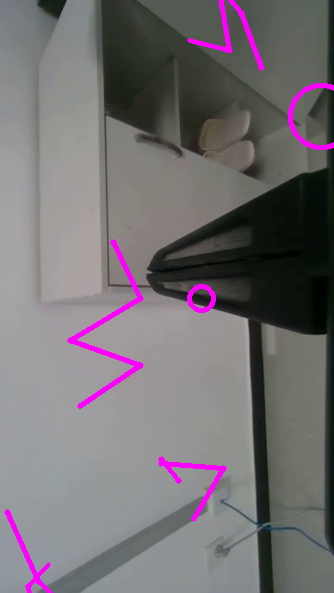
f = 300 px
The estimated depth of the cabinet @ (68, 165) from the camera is 551 millimeters.
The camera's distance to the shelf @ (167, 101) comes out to 725 millimeters.
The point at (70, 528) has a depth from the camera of 697 millimeters.
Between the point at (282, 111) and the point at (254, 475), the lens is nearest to the point at (282, 111).
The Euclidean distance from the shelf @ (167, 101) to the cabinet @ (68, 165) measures 340 millimeters.
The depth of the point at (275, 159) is 1026 millimeters.
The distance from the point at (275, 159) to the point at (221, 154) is 263 millimeters.
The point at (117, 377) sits 798 millimeters from the camera.
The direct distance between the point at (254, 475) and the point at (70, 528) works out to 712 millimeters.
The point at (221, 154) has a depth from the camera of 876 millimeters.
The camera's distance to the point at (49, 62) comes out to 649 millimeters.
